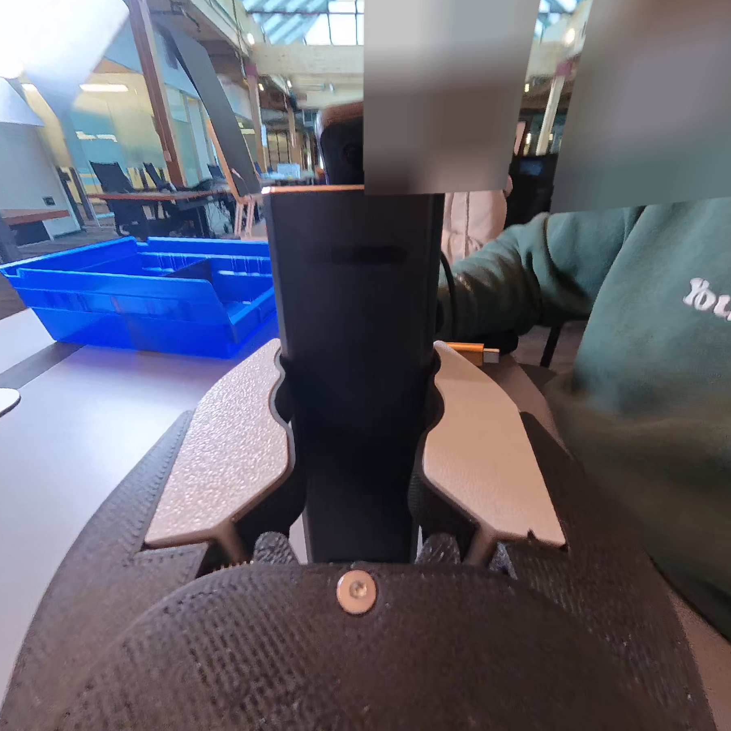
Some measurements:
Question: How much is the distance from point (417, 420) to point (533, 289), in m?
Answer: ~0.350 m.

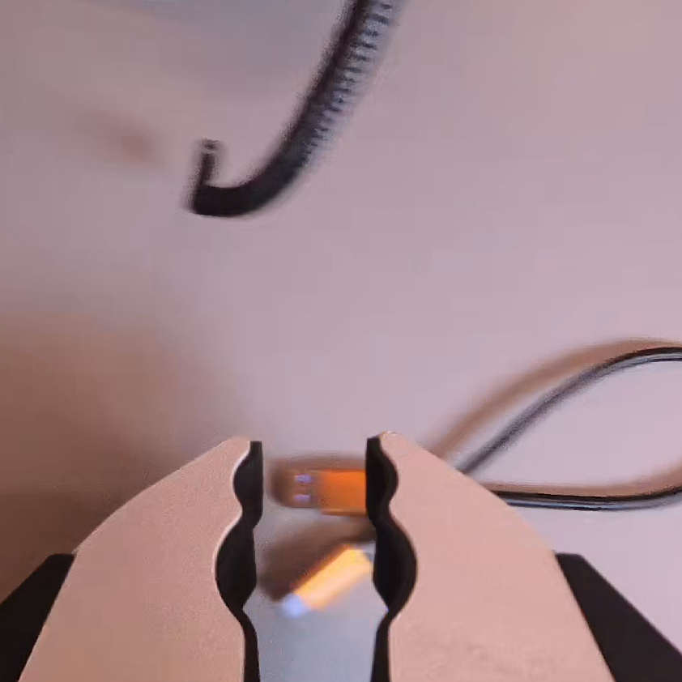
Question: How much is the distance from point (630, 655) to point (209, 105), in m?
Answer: ~0.247 m.

